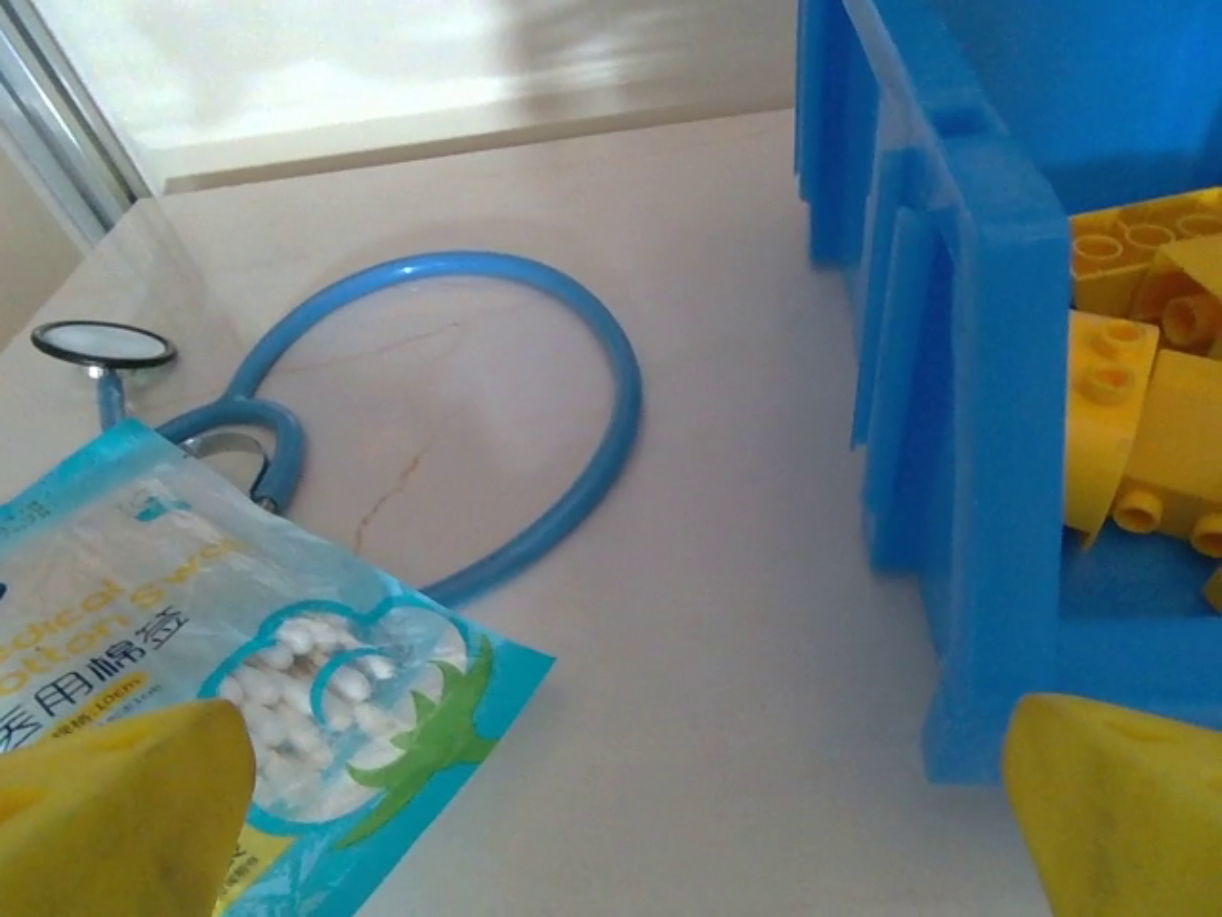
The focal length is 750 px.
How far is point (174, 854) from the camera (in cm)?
8.0
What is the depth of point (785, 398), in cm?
23.6
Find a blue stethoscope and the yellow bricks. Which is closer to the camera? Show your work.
Blue stethoscope: pixel (625, 365), depth ≈ 24.9 cm
Yellow bricks: pixel (1142, 383), depth ≈ 16.4 cm
Comparison: 16.4 < 24.9
Closer: yellow bricks
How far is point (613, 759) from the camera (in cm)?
16.6
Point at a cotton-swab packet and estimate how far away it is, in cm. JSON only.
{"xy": [249, 652], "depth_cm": 16.7}
